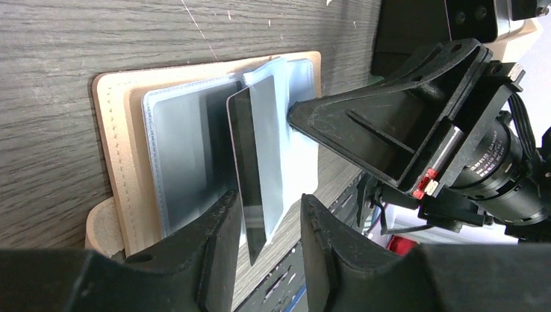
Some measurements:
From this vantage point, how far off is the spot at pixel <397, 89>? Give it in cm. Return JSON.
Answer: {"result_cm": 19.1}
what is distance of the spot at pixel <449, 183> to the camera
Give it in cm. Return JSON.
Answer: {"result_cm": 19.5}
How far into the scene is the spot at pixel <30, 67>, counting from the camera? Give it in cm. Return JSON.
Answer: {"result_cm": 8.4}
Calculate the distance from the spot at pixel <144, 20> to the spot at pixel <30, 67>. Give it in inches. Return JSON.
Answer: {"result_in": 1.6}
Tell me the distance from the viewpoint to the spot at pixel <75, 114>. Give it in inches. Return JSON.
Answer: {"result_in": 3.8}
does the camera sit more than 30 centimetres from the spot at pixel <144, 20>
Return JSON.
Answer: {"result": false}
